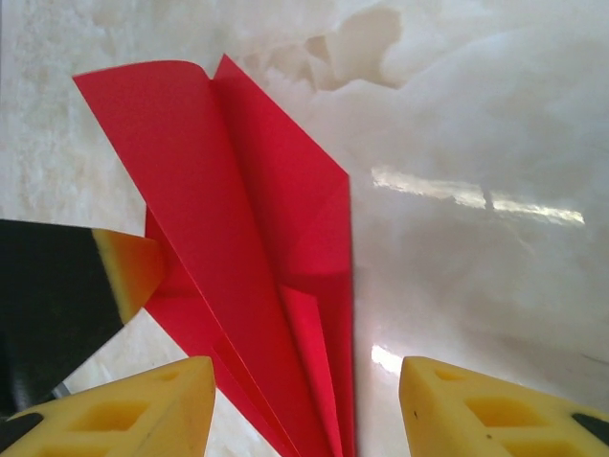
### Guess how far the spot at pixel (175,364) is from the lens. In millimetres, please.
approximately 84 millimetres

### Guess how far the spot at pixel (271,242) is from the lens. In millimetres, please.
approximately 155 millimetres

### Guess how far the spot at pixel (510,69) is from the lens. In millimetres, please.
approximately 101 millimetres

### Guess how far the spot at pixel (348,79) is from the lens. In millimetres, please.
approximately 134 millimetres

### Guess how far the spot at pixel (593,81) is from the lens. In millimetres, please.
approximately 90 millimetres

